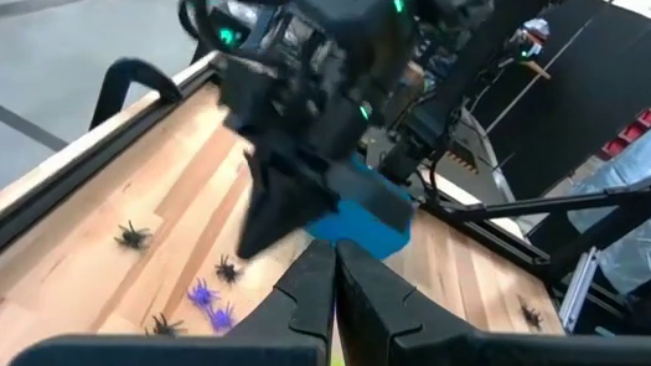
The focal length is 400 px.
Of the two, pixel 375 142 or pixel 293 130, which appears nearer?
pixel 293 130

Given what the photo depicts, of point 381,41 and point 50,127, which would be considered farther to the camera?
point 50,127

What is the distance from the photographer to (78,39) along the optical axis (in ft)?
6.944

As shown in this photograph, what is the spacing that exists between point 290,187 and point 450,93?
16.27 inches

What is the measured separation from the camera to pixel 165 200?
0.427 metres

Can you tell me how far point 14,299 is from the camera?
277mm

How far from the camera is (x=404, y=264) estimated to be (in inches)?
23.02

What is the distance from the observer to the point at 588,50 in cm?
356.0

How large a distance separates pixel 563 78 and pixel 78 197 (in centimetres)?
414.3

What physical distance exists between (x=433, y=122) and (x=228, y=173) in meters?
0.332

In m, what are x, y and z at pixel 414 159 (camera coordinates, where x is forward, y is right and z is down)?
(0.701, 0.152, -0.040)

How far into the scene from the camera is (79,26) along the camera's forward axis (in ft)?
7.244

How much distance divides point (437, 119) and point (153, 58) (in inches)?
87.26

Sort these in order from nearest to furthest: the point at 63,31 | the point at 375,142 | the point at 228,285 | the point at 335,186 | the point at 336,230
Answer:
the point at 335,186 < the point at 228,285 < the point at 336,230 < the point at 375,142 < the point at 63,31

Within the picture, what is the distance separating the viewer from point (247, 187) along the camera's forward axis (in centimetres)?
52.0

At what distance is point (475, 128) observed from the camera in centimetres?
433.1

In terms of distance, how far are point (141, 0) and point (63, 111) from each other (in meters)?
1.599

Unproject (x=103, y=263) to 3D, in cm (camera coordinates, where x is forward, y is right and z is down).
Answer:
(33.6, -19.3, 7.0)

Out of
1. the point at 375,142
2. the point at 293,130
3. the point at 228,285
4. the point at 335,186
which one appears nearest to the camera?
the point at 335,186

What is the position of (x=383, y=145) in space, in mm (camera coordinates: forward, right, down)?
(766, 108, -70)

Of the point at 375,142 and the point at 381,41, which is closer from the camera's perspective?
the point at 381,41

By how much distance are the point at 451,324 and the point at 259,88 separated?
200 mm

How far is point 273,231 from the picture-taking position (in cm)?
29.2
